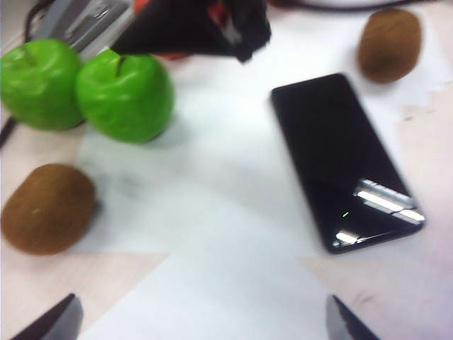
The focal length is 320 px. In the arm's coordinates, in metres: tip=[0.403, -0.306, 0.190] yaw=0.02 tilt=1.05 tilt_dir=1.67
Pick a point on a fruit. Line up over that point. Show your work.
Fruit: pixel (39, 70)
Spot straight below the gripper: (248, 338)
Error right in the picture ≈ -0.161 m
Error up in the picture ≈ 0.188 m
Picture right, in the arm's axes = (cos(yaw), sin(yaw)) = (cos(0.02), sin(0.02)) = (1.000, 0.020)
Picture up, in the arm's axes = (-sin(yaw), cos(yaw)) = (-0.020, 1.000)
Move = error right * picture right + error up * picture up = -0.161 * (1.000, 0.020) + 0.188 * (-0.020, 1.000) = (-0.165, 0.185) m
Goal = tip + move = (0.403, -0.306) + (-0.165, 0.185) = (0.238, -0.121) m
Distance to move = sqrt((-0.165)^2 + 0.185^2) = 0.248 m
Lined up before moving (within 0.02 m)? 0.248 >= 0.02, so no
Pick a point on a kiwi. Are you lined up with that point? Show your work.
Kiwi: pixel (46, 214)
Spot straight below the gripper: (248, 338)
Error right in the picture ≈ -0.137 m
Error up in the picture ≈ 0.073 m
Picture right, in the arm's axes = (cos(yaw), sin(yaw)) = (cos(0.02), sin(0.02)) = (1.000, 0.020)
Picture up, in the arm's axes = (-sin(yaw), cos(yaw)) = (-0.020, 1.000)
Move = error right * picture right + error up * picture up = -0.137 * (1.000, 0.020) + 0.073 * (-0.020, 1.000) = (-0.138, 0.070) m
Goal = tip + move = (0.403, -0.306) + (-0.138, 0.070) = (0.265, -0.236) m
Distance to move = sqrt((-0.138)^2 + 0.070^2) = 0.155 m
Lined up (within 0.02 m)? 0.155 >= 0.02, so no
